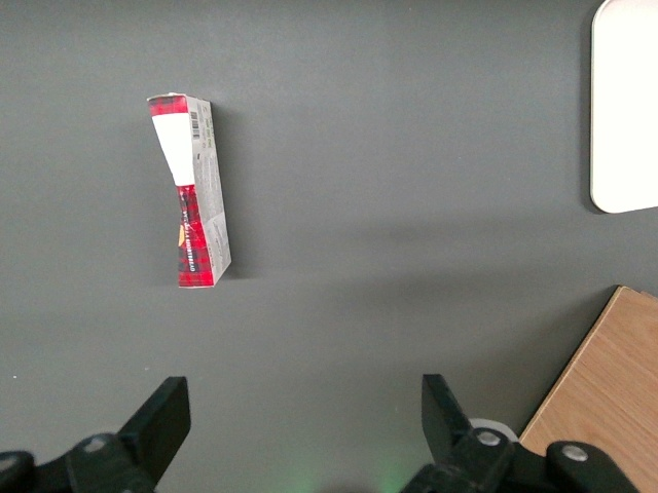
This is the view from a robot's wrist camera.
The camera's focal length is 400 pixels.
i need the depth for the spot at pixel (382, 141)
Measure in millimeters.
513 mm

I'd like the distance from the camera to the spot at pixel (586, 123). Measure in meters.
0.506 m

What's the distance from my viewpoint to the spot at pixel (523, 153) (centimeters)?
51.7 cm

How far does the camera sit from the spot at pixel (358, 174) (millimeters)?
525 mm

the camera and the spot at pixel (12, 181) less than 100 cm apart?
yes

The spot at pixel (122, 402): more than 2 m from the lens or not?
no

